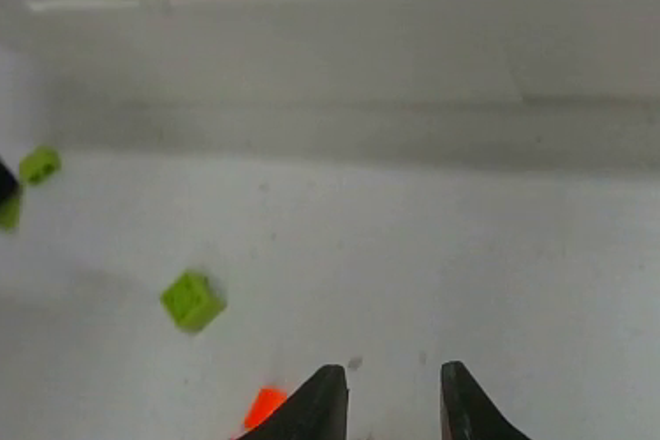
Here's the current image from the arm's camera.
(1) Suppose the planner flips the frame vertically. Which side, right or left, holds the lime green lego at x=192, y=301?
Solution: left
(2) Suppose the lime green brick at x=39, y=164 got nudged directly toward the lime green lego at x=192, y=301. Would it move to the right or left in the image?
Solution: right
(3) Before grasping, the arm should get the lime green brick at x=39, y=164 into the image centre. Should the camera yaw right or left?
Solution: left
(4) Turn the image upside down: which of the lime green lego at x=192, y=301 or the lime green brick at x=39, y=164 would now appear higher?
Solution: the lime green lego
